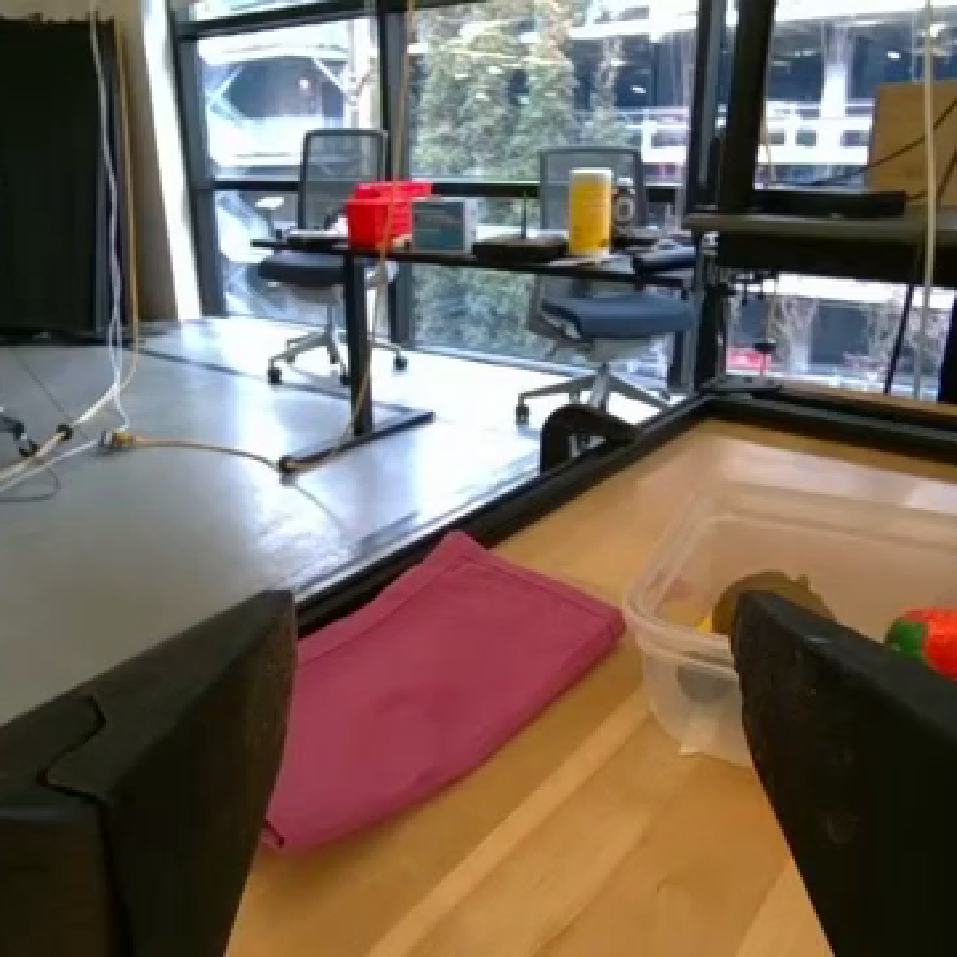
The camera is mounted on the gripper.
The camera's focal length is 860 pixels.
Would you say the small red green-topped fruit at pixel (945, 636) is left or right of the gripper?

Right

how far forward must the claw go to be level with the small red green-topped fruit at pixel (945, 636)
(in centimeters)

22.9 centimeters

